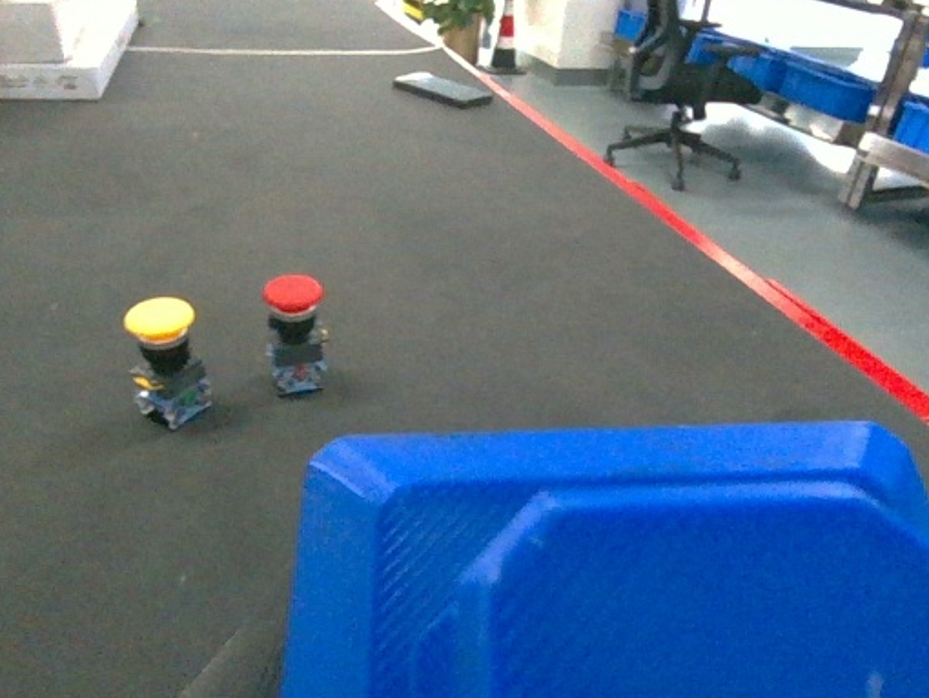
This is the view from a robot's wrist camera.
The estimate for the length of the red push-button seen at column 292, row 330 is 8.6cm.
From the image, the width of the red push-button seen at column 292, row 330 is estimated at 3.7cm.
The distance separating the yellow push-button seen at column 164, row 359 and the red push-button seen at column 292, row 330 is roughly 8.1cm.
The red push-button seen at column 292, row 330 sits 49.2cm from the camera.
